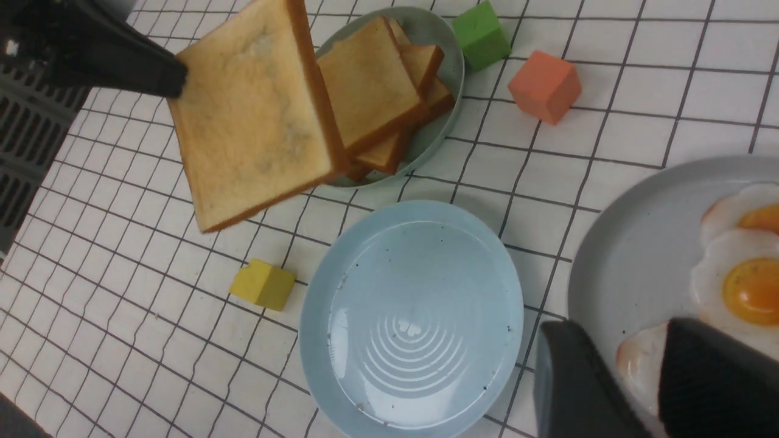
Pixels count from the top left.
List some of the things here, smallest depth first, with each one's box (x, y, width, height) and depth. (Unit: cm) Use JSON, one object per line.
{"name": "fried egg", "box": [691, 229, 88, 131], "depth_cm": 32.1}
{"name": "fried egg", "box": [700, 183, 79, 65], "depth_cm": 33.8}
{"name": "fried egg", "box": [617, 322, 51, 94], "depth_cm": 34.1}
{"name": "gray plate", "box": [568, 156, 211, 225], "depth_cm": 36.5}
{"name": "orange cube", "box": [508, 50, 73, 75], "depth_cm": 40.7}
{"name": "light blue plate", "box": [299, 201, 224, 237], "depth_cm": 42.8}
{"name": "green cube", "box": [453, 0, 58, 71], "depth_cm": 45.4}
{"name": "yellow cube", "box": [229, 259, 67, 52], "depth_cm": 47.4}
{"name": "gray plate", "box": [316, 7, 149, 180], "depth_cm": 51.2}

